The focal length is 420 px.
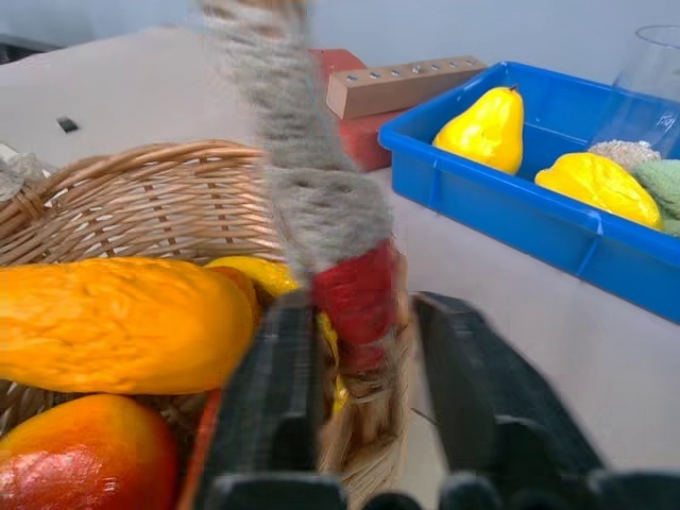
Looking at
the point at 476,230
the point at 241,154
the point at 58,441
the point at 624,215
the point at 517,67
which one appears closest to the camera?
the point at 58,441

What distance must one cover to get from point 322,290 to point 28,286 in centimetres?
12.5

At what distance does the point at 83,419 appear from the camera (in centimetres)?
14.5

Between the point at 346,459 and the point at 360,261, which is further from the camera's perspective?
the point at 346,459

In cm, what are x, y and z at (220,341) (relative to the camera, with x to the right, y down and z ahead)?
(-4.2, 3.2, 15.3)

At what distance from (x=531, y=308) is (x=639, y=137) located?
0.177 m

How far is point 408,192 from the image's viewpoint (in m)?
0.336

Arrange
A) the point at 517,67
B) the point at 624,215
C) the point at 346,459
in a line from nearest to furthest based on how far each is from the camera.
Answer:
the point at 346,459 → the point at 624,215 → the point at 517,67

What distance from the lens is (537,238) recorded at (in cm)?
28.4

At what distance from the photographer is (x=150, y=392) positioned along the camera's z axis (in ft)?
0.505

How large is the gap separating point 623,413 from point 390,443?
179 millimetres

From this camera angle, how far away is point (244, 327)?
164 mm

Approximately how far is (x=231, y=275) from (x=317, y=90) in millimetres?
122

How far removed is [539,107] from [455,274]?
0.245m

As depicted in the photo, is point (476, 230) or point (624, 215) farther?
point (476, 230)

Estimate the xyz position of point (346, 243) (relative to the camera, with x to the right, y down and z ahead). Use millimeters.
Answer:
(2, -2, 68)

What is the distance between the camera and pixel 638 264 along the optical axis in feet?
0.805

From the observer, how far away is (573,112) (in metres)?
0.399

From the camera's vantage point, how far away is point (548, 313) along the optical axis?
26.2 cm

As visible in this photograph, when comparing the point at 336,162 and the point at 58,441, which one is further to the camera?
the point at 58,441

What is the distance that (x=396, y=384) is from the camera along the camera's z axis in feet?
0.359

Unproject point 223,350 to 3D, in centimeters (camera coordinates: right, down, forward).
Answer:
(-4.1, 3.5, 15.5)

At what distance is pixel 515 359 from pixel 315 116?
0.172 ft
